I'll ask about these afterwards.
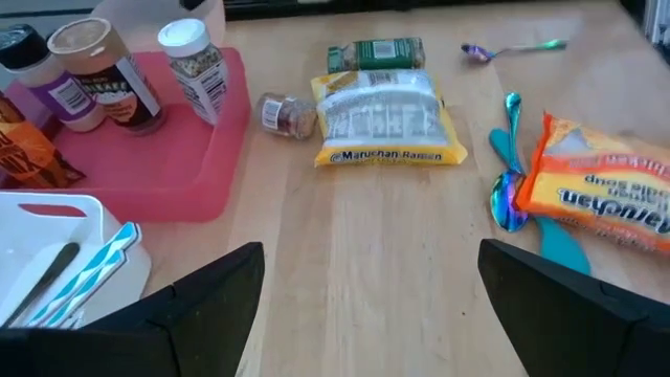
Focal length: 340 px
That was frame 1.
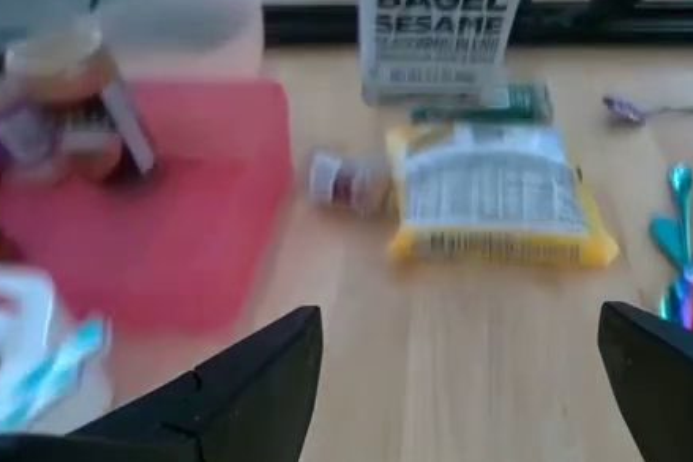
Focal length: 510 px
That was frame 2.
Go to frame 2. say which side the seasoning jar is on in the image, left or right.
left
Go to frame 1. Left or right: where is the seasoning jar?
left
